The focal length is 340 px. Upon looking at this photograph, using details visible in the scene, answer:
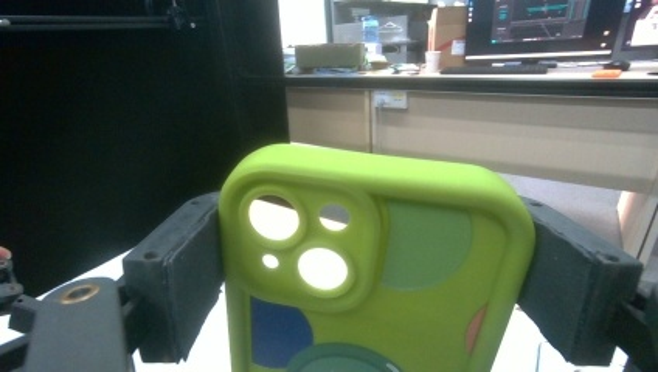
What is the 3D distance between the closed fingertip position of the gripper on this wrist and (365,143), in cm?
175.9

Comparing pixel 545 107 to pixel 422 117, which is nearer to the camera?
pixel 545 107

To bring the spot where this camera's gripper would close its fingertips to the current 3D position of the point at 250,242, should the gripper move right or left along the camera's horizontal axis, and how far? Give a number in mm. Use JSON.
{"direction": "left", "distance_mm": 30}

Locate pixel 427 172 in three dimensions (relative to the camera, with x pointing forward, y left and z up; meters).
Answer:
(0.081, -0.024, 0.003)

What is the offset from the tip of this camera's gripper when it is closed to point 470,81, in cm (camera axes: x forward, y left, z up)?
(89.2, -41.5, 32.1)

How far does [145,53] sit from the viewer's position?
122.0cm

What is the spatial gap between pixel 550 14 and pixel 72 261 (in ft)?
6.950

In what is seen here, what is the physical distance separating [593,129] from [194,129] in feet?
5.221

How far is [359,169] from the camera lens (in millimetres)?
81

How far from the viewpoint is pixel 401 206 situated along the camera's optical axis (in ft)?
0.267

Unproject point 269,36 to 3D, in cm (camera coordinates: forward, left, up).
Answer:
(133.2, 23.6, 59.5)

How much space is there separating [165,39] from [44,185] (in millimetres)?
664

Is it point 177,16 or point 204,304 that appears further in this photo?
point 177,16

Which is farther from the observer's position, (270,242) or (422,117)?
(422,117)

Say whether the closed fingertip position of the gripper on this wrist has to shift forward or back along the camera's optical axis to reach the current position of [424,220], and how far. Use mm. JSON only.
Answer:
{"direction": "back", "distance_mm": 31}

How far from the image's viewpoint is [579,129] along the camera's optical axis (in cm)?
130.0

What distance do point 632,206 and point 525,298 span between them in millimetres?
1908

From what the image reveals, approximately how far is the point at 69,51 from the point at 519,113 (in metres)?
1.628

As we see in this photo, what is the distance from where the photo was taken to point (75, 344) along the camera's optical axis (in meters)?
0.051

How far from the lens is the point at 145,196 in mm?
1265

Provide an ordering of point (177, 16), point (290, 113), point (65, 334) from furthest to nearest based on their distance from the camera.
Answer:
point (290, 113), point (177, 16), point (65, 334)

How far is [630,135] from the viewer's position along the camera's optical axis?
48.05 inches

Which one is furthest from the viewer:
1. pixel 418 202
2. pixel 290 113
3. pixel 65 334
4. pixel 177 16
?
pixel 290 113

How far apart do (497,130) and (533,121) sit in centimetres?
13.8

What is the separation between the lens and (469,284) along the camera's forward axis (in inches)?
3.34

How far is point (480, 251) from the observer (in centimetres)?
8.2

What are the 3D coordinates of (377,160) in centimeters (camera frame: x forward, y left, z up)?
(8.5, -1.2, 0.7)
